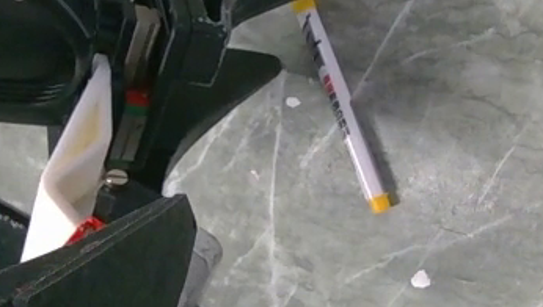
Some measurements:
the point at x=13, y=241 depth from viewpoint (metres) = 0.50
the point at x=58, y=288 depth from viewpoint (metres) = 0.10
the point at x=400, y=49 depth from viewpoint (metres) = 0.30
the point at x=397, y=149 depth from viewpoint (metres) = 0.31
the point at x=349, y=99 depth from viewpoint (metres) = 0.32
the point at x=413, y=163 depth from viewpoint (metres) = 0.31
